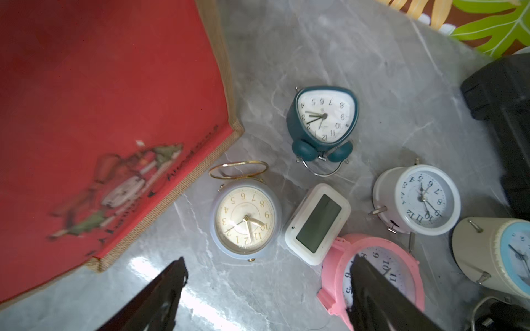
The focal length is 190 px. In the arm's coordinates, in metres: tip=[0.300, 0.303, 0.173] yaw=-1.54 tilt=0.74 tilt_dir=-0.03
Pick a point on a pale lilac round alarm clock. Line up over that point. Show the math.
Pale lilac round alarm clock: pixel (245, 220)
Where the gripper would land: (258, 244)
Error right in the image ~ -0.016 m
Error up in the image ~ 0.024 m
Image right, in the arm's axes = (cos(yaw), sin(yaw)) = (cos(-1.54), sin(-1.54)) = (0.031, -1.000)
Image up, in the arm's axes = (-sin(yaw), cos(yaw)) = (1.000, 0.031)
Move = error right * image right + error up * image up = -0.016 * (0.031, -1.000) + 0.024 * (1.000, 0.031) = (0.024, 0.017) m
New position = tip + move = (0.300, 0.303) + (0.024, 0.017) = (0.324, 0.320) m
Length of the move = sqrt(0.024**2 + 0.017**2) = 0.029 m
Lined up to begin with (within 0.02 m)? 0.029 >= 0.02, so no
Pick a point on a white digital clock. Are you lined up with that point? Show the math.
White digital clock: pixel (316, 224)
Where the gripper would land: (258, 244)
Error right in the image ~ 0.072 m
Error up in the image ~ 0.021 m
Image right, in the arm's axes = (cos(yaw), sin(yaw)) = (cos(-1.54), sin(-1.54)) = (0.031, -1.000)
Image up, in the arm's axes = (-sin(yaw), cos(yaw)) = (1.000, 0.031)
Move = error right * image right + error up * image up = 0.072 * (0.031, -1.000) + 0.021 * (1.000, 0.031) = (0.023, -0.071) m
New position = tip + move = (0.300, 0.303) + (0.023, -0.071) = (0.323, 0.232) m
Length of the move = sqrt(0.023**2 + (-0.071)**2) = 0.075 m
Lined up (within 0.02 m)? 0.075 >= 0.02, so no
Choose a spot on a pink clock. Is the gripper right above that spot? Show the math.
Pink clock: pixel (333, 266)
Where the gripper would land: (258, 244)
Error right in the image ~ 0.088 m
Error up in the image ~ -0.025 m
Image right, in the arm's axes = (cos(yaw), sin(yaw)) = (cos(-1.54), sin(-1.54)) = (0.031, -1.000)
Image up, in the arm's axes = (-sin(yaw), cos(yaw)) = (1.000, 0.031)
Move = error right * image right + error up * image up = 0.088 * (0.031, -1.000) + (-0.025) * (1.000, 0.031) = (-0.022, -0.089) m
New position = tip + move = (0.300, 0.303) + (-0.022, -0.089) = (0.278, 0.214) m
Length of the move = sqrt((-0.022)**2 + (-0.089)**2) = 0.092 m
Lined up (within 0.02 m)? 0.092 >= 0.02, so no
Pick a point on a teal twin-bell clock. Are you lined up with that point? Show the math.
Teal twin-bell clock: pixel (323, 119)
Where the gripper would land: (258, 244)
Error right in the image ~ 0.083 m
Error up in the image ~ 0.147 m
Image right, in the arm's axes = (cos(yaw), sin(yaw)) = (cos(-1.54), sin(-1.54)) = (0.031, -1.000)
Image up, in the arm's axes = (-sin(yaw), cos(yaw)) = (1.000, 0.031)
Move = error right * image right + error up * image up = 0.083 * (0.031, -1.000) + 0.147 * (1.000, 0.031) = (0.150, -0.078) m
New position = tip + move = (0.300, 0.303) + (0.150, -0.078) = (0.450, 0.225) m
Length of the move = sqrt(0.150**2 + (-0.078)**2) = 0.169 m
Lined up (within 0.02 m)? 0.169 >= 0.02, so no
